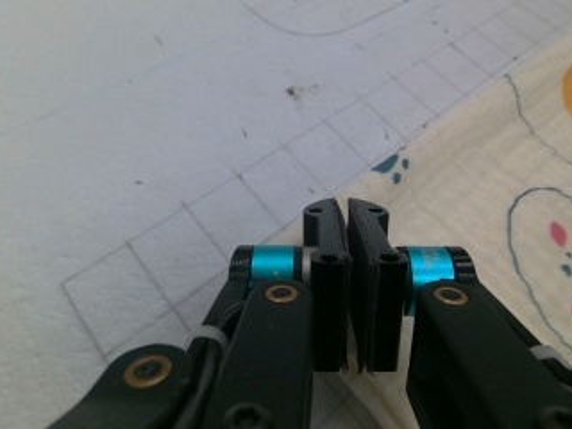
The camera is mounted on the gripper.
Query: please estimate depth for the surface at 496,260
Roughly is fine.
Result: 12 centimeters
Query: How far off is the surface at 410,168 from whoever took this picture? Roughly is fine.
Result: 12 centimeters
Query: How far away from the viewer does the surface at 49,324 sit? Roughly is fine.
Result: 10 centimeters
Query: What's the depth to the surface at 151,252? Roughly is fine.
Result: 11 centimeters
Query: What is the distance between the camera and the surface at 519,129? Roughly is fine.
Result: 15 centimeters
